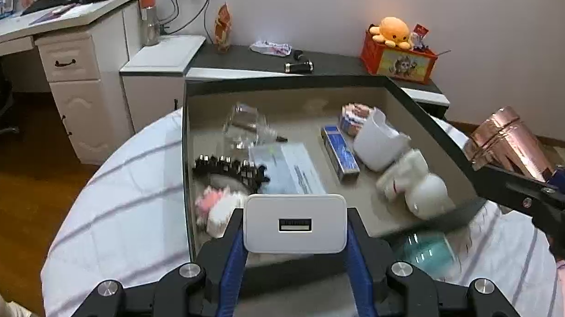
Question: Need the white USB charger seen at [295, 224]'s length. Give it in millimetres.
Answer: Estimated 38mm.

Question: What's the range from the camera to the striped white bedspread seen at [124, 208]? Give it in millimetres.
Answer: Depth: 223mm.

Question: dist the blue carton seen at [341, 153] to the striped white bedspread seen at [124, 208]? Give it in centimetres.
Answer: Roughly 22.4cm in a straight line.

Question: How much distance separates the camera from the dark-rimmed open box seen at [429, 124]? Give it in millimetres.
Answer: I'd estimate 309mm.

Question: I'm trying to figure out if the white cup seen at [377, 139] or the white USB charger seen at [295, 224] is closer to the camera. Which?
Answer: It's the white USB charger.

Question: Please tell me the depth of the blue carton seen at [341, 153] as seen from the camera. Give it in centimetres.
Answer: 29.7cm from the camera.

